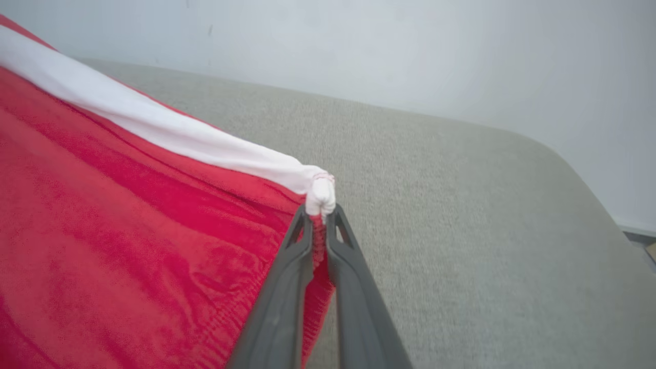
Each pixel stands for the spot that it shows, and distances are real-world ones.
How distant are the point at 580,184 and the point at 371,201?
0.947 feet

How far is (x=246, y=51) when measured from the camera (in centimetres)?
43.1

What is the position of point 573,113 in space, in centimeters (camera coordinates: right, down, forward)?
(45.6, -13.1, 44.4)

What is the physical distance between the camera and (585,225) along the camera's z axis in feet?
0.744

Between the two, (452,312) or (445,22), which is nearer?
(452,312)

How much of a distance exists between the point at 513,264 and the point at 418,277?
79 millimetres

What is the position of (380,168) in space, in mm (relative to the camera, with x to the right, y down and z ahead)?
(46, -13, 218)

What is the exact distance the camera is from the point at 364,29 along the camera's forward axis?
0.390 meters

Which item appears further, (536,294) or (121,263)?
(536,294)

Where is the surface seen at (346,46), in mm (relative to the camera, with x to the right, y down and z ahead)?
(33, -225, 409)

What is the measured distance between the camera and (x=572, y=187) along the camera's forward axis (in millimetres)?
273

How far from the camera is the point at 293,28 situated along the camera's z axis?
0.398m

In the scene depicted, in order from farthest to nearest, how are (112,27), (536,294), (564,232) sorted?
(112,27) → (564,232) → (536,294)

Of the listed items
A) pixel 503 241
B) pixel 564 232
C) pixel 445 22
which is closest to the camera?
pixel 503 241

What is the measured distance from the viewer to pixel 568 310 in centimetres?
15.9

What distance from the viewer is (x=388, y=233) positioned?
0.172m

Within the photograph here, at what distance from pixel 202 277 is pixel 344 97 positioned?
41.3cm

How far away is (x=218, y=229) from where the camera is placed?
0.491 feet

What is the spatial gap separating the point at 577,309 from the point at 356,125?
0.228 metres

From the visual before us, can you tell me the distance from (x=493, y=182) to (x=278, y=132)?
0.686ft

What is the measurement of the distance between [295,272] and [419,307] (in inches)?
4.22

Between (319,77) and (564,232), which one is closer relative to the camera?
(564,232)

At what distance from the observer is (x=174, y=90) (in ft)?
0.854
